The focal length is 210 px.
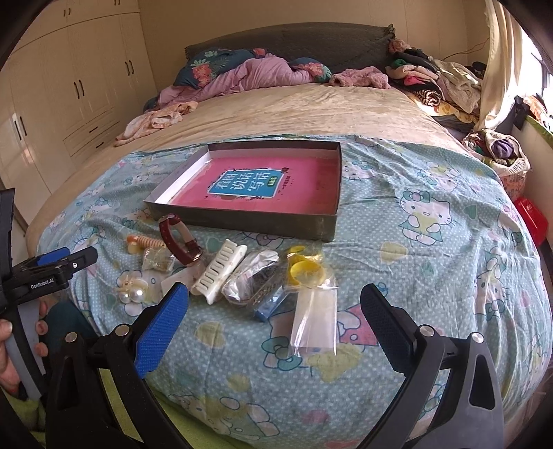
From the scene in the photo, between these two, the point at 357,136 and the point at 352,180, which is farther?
the point at 357,136

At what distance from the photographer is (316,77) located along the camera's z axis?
124.5cm

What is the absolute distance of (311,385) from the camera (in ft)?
0.480

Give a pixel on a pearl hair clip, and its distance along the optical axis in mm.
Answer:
(133, 288), 220 mm

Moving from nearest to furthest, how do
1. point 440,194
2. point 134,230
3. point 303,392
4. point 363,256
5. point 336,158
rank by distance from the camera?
point 303,392 → point 363,256 → point 440,194 → point 134,230 → point 336,158

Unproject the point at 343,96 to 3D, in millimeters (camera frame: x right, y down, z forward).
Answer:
(341, -643, 868)

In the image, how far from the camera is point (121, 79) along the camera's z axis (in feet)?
5.122

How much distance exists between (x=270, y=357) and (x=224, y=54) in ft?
5.930

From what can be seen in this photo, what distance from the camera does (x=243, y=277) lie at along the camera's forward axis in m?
0.210

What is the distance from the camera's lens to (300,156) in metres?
0.418

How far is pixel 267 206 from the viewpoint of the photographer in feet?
1.028

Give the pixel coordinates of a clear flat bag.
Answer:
(315, 319)

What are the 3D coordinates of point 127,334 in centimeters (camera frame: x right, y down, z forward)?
(-5.8, 4.3, 6.0)

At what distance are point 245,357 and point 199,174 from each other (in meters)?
0.368

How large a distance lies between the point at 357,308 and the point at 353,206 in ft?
0.498

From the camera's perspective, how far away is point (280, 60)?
4.024 feet

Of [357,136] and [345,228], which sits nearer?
[345,228]

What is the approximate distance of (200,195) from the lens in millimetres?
358

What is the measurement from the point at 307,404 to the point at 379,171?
377 mm

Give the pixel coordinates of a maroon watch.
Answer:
[180, 240]

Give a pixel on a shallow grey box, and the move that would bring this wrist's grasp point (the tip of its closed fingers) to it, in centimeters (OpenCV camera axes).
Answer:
(242, 219), offset (-4.2, -4.5, 13.6)
